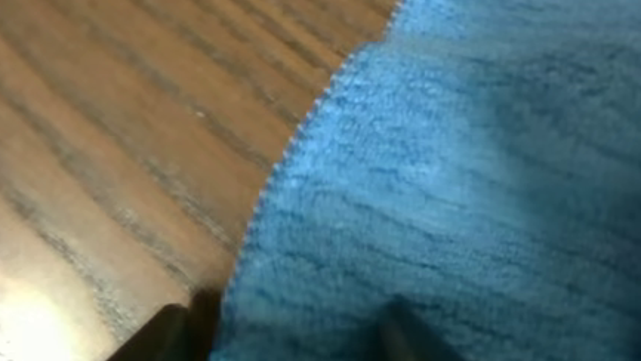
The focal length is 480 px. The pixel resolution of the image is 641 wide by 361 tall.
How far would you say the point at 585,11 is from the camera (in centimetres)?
11.6

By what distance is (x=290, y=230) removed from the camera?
0.105 m

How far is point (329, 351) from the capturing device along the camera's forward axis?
10.3 centimetres

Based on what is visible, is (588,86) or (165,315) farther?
(588,86)

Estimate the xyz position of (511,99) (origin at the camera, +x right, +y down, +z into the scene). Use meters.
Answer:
(0.042, -0.018, 0.110)

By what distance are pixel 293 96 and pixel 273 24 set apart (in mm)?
18

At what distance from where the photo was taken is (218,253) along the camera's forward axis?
10.0 centimetres

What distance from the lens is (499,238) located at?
10.6cm

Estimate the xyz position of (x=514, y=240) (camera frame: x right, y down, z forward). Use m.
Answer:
(0.041, 0.013, 0.107)

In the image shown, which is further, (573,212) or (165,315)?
(573,212)

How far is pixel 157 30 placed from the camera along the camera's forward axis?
10.5cm

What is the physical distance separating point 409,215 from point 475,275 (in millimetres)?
19

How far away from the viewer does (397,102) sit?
10.8 centimetres

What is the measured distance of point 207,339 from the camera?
0.101 m

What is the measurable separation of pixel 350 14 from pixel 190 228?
0.196 feet

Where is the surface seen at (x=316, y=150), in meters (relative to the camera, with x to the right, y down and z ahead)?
(-0.001, -0.007, 0.106)

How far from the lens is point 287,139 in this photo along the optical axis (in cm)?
10.4

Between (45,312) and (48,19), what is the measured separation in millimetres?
65

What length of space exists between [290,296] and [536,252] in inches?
2.10

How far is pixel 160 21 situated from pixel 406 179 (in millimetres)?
66
